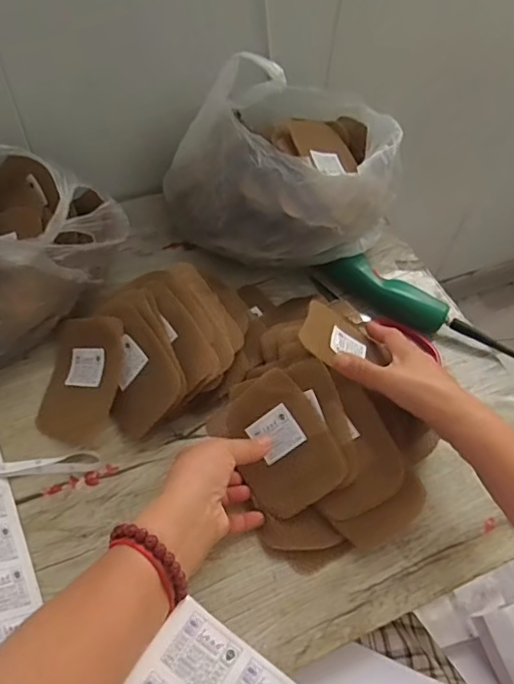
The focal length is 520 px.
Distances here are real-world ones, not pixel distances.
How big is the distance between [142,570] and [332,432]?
0.214 m

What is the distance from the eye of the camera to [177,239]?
2.278 ft

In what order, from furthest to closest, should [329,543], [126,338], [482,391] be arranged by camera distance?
[482,391] → [126,338] → [329,543]

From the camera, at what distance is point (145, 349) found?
0.518m

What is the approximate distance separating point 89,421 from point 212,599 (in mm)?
211

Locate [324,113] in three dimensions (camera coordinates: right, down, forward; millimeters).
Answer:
(91, -311, 699)

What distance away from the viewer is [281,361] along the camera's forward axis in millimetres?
542

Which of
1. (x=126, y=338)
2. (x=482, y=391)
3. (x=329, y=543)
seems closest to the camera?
(x=329, y=543)

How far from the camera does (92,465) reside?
504 millimetres

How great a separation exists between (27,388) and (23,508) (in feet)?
0.443

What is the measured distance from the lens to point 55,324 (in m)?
0.566

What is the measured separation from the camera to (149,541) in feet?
1.061

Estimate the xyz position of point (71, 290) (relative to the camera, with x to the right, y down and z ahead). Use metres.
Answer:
(-0.194, -0.054, 0.539)

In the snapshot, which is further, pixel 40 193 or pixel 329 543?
pixel 40 193

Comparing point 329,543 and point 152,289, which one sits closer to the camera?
point 329,543

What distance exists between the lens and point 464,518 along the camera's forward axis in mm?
498

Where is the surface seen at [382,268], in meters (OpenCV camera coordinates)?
(0.169, -0.099, 0.696)

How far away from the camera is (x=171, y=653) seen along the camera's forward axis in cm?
31.6

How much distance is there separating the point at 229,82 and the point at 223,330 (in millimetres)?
269

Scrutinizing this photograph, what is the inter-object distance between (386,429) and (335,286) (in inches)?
9.25

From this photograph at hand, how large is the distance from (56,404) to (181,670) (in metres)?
0.309

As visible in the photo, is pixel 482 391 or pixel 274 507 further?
pixel 482 391

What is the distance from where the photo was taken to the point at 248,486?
0.485 meters
